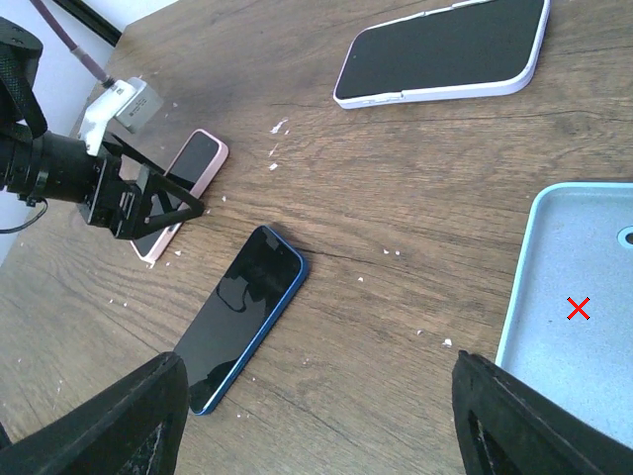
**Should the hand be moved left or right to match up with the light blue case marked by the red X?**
Right, that's it.

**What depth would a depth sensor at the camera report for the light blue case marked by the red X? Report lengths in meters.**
Close to 0.180 meters.

